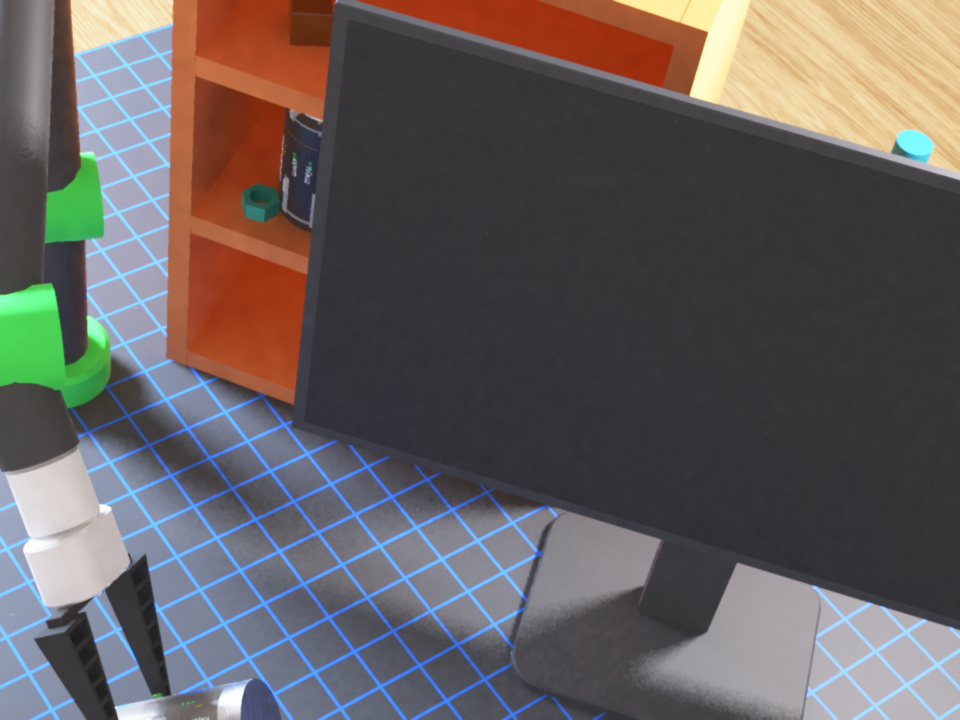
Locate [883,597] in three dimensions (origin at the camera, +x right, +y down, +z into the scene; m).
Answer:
(0.284, 0.167, 1.255)

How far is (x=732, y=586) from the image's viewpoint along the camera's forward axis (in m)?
1.386

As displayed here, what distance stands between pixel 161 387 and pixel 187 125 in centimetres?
26.1

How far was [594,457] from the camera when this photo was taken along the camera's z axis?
122.9cm

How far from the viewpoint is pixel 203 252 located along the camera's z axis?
1.405 meters

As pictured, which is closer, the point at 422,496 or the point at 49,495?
the point at 49,495

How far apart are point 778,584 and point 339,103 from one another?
563 mm

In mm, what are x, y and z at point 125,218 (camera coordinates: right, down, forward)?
(-312, -125, 1569)

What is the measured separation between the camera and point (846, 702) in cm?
134.2

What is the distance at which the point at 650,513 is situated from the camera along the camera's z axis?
1256mm

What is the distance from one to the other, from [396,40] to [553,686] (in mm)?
518

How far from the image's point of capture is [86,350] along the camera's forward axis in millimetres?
1417

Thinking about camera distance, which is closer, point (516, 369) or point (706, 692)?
point (516, 369)

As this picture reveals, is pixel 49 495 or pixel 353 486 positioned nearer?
pixel 49 495

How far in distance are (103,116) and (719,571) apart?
73.7 cm

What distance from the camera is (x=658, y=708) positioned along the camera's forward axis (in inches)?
51.29

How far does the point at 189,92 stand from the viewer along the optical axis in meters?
1.253

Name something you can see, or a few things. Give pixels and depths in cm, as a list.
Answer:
- nut [260, 196]: 135.8 cm
